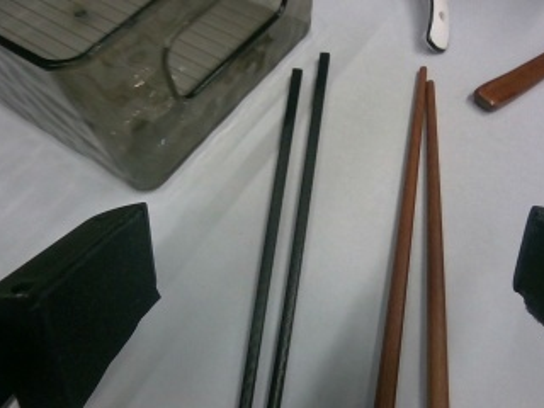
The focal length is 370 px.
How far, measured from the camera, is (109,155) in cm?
15.9

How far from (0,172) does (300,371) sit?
0.172 meters

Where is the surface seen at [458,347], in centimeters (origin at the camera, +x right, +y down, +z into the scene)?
(7.4, 5.7, 14.1)

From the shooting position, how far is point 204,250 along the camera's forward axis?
0.543 feet

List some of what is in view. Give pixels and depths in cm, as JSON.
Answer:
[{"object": "brown chopsticks", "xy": [403, 247], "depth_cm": 15.8}, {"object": "black chopsticks", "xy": [298, 230], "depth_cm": 16.6}]

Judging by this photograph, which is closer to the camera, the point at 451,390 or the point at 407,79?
the point at 451,390

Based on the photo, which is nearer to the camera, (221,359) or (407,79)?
(221,359)

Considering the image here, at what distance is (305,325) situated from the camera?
148 millimetres

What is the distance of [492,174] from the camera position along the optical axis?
178 mm

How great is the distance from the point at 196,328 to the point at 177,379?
1.9cm

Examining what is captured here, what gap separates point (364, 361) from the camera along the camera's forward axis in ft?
0.462

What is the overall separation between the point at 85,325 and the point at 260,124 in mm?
149

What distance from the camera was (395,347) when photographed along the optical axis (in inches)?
5.52

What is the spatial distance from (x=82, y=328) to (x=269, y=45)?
0.173 meters

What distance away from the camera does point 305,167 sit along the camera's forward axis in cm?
18.1

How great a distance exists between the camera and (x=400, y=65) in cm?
21.6

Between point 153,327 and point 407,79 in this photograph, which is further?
point 407,79

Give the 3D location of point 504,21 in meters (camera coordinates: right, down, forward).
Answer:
(0.154, -0.122, 0.233)
